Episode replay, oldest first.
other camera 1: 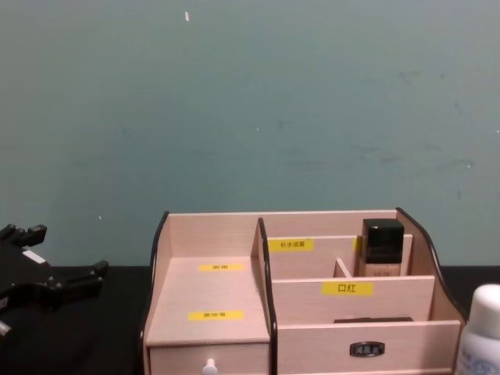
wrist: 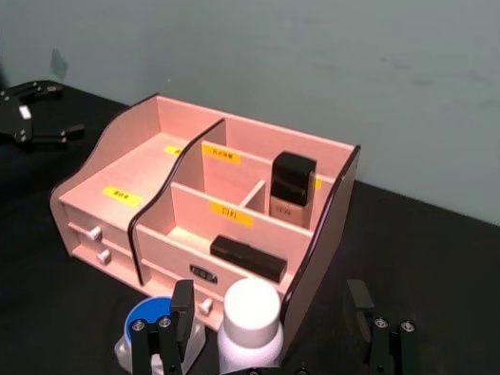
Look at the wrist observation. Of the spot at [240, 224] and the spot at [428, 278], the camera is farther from the spot at [428, 278].
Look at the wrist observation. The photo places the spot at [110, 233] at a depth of 38.9 centimetres.
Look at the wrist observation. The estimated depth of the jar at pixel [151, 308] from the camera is 32.9 centimetres.
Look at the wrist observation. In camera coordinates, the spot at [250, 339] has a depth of 22.5 centimetres.
